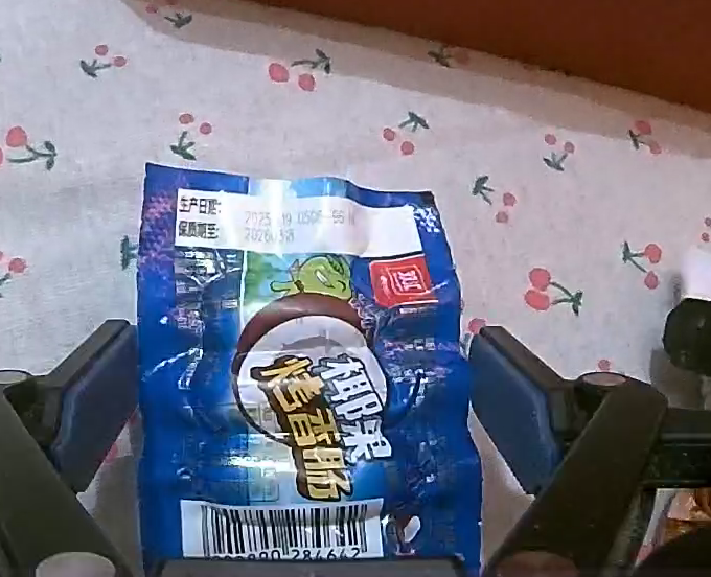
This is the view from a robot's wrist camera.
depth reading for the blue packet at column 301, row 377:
149 mm
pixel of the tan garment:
no tan garment in this image
